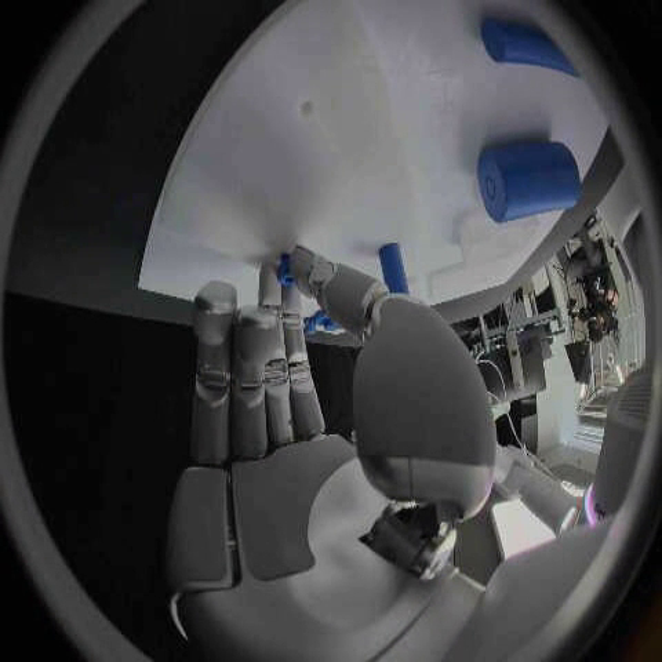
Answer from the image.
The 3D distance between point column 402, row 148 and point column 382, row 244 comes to 7 cm.
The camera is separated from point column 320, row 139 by 6 cm.
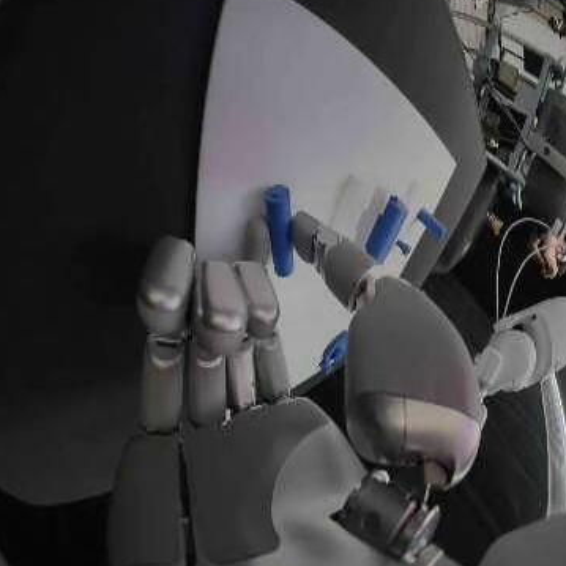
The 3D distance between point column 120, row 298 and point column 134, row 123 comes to 8 cm.
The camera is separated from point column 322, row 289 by 22 cm.
